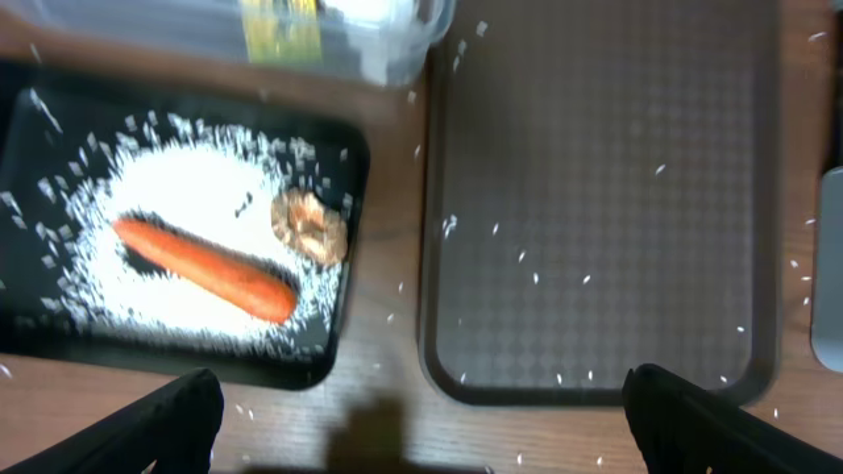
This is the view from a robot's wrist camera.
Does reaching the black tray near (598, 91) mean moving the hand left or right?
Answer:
Right.
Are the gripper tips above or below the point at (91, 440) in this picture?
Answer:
Above.
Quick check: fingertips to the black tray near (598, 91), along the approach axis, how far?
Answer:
~30.2 cm.
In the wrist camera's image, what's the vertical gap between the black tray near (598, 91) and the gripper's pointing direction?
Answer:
Up by 2.5 cm.
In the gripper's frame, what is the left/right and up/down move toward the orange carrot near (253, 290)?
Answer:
Left by 11.7 cm, down by 8.8 cm.
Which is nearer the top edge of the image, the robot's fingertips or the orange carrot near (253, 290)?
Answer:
The orange carrot near (253, 290).
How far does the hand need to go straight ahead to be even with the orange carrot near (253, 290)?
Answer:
~17.5 cm.
